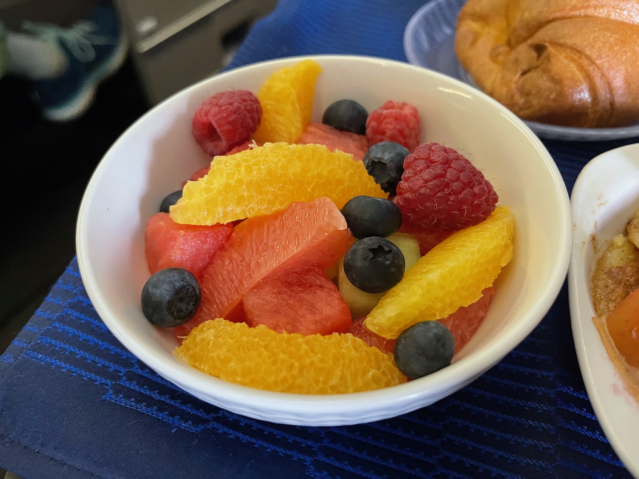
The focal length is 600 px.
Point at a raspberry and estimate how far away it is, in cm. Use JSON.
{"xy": [443, 190], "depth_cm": 15.9}
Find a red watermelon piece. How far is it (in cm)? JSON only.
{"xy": [297, 302], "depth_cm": 15.2}
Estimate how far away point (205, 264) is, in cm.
16.6
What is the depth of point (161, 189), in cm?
19.1
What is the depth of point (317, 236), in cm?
15.1
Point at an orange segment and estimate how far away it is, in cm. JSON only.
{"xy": [288, 360], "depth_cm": 13.6}
